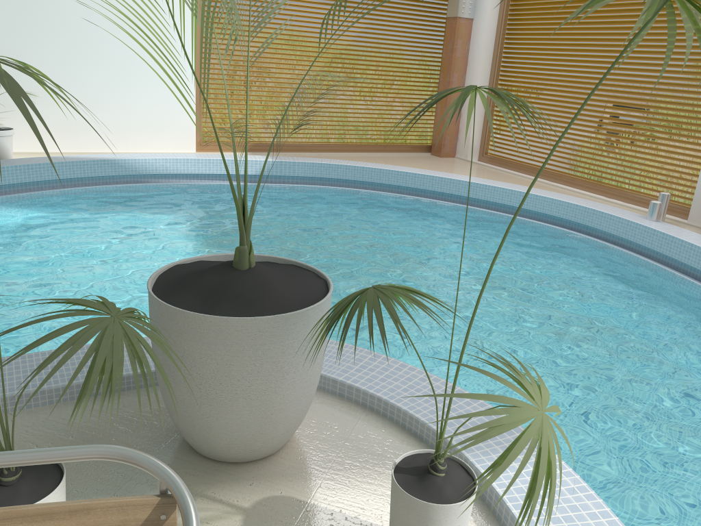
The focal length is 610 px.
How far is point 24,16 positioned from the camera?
724 centimetres

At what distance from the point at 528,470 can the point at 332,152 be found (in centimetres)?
804

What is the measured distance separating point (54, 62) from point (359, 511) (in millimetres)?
7398

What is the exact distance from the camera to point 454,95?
390 inches

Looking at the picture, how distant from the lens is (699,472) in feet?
9.27

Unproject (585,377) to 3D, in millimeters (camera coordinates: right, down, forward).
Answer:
(1412, 684, 3646)

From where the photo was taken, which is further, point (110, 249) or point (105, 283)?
point (110, 249)

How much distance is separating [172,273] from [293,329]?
0.58 meters

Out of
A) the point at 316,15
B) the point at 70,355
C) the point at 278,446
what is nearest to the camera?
the point at 70,355

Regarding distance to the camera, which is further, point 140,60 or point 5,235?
point 140,60

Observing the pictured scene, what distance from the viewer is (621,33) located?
774 cm

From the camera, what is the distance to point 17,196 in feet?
21.8

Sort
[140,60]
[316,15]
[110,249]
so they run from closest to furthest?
1. [110,249]
2. [140,60]
3. [316,15]

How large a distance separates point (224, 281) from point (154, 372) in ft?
2.76

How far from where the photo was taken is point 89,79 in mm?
7753

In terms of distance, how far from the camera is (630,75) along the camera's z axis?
7698 millimetres

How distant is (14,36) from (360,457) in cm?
726

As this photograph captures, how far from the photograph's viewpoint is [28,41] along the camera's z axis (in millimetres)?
7338

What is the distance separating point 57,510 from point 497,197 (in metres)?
7.11

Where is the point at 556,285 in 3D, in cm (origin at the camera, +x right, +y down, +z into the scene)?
(176, 20, 519)

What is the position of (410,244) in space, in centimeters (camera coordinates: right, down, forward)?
(60, -18, 603)

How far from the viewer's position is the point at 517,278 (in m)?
5.30
